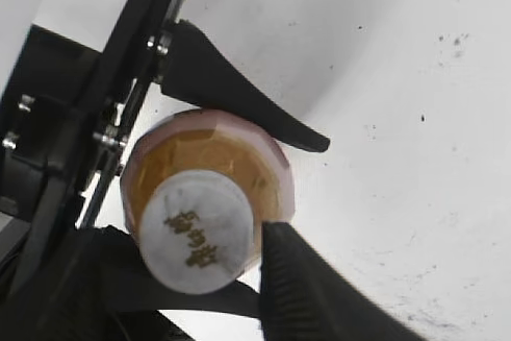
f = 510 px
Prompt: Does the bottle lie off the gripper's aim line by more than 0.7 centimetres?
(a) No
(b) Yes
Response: (b) Yes

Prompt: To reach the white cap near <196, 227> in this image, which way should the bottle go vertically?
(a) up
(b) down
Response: (b) down

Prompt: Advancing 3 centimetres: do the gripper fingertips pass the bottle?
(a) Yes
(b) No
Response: (a) Yes

